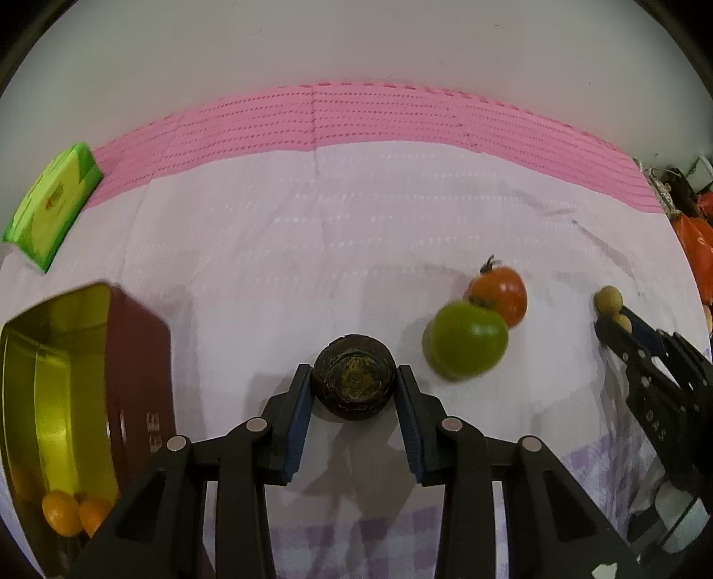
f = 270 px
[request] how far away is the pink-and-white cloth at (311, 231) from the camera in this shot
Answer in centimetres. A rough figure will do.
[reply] About 16 cm
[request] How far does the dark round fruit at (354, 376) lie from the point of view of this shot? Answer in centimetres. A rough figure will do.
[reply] About 10 cm
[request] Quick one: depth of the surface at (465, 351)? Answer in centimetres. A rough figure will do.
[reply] About 11 cm
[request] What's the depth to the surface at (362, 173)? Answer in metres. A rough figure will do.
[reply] About 0.18 m
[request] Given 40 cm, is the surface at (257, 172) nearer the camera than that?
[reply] Yep
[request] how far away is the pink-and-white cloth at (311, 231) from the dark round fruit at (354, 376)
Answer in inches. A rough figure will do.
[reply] About 4 in
